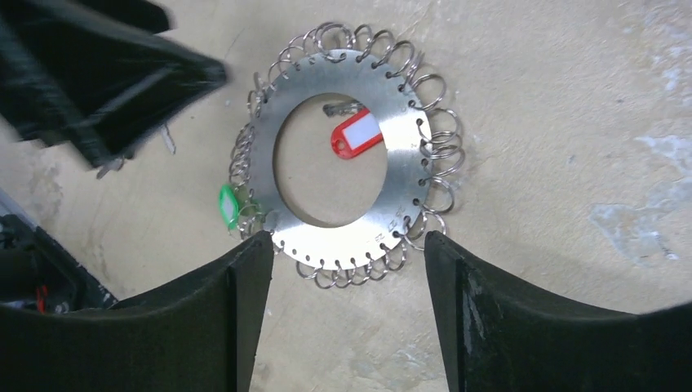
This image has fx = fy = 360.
Which direction, right or left, gets the red-tagged key near <357, 135> over to the green tag near <227, 198>?

left

The green tag near <227, 198> stays where it is. Does the red-tagged key near <357, 135> need to move up or down in the image to get there?

down

